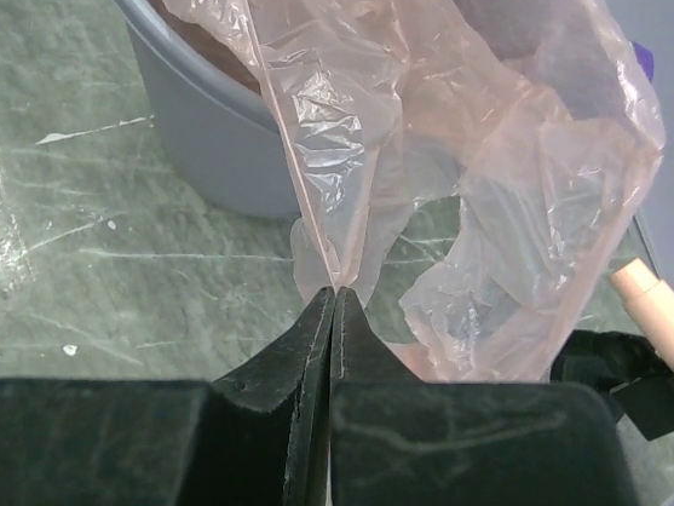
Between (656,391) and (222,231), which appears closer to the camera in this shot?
(656,391)

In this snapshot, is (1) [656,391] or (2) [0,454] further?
(1) [656,391]

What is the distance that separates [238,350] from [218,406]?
0.408 metres

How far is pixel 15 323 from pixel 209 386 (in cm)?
42.5

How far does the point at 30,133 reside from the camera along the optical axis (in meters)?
0.402

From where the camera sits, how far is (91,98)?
1.380 ft

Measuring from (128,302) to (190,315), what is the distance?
0.052 m

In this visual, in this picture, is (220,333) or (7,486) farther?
(220,333)

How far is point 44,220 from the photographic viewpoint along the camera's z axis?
397 millimetres

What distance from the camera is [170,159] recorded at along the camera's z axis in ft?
1.397

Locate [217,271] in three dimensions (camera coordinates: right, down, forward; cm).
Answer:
(-10.8, 1.7, 43.5)

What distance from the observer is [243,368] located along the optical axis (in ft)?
0.286

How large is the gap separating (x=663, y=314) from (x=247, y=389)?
318mm

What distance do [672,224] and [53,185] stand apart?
698mm

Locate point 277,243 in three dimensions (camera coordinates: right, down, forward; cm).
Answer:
(-5.6, -0.9, 45.5)

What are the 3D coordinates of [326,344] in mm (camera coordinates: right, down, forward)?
(-2, 19, 101)

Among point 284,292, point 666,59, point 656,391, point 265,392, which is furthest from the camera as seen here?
point 666,59

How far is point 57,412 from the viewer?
34 millimetres

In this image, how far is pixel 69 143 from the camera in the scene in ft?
1.347

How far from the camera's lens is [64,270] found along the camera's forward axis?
1.302ft

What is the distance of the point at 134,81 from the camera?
17.04 inches

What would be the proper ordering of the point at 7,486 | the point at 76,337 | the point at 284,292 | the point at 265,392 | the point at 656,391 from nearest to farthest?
the point at 7,486
the point at 265,392
the point at 656,391
the point at 76,337
the point at 284,292

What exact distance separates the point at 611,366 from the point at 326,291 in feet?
0.973
